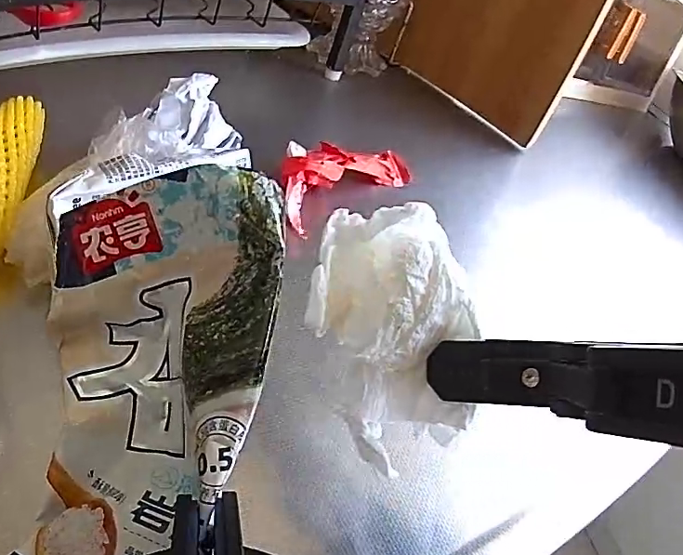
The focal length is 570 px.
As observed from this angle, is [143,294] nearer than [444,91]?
Yes

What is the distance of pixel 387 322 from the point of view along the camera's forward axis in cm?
17.3

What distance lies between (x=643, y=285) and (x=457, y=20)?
24.7cm

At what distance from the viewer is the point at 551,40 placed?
39.5 cm

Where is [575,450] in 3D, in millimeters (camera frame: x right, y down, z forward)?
(115, 75, 248)

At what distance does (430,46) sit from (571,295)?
0.244 metres

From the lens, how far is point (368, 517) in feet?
0.623

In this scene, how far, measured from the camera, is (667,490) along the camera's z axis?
1003 millimetres

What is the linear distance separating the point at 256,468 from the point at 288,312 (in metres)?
0.074

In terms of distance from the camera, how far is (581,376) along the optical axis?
10.3cm

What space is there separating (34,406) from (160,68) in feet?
0.890

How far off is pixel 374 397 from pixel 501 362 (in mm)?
46

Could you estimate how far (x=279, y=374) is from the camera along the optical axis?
219 millimetres

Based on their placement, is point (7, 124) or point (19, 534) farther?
point (7, 124)

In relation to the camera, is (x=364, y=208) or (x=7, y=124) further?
(x=364, y=208)

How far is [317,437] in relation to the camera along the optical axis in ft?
0.673

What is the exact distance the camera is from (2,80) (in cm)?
30.9

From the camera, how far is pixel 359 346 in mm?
175

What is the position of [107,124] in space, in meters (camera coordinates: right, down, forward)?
(-0.124, -0.089, 0.291)

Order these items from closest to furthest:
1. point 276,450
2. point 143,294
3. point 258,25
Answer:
point 143,294 < point 276,450 < point 258,25

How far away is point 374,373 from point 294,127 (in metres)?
0.220

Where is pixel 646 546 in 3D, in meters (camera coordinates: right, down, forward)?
(0.716, 0.540, 1.045)

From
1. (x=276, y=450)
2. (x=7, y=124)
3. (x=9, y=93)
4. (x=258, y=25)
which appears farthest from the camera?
(x=258, y=25)
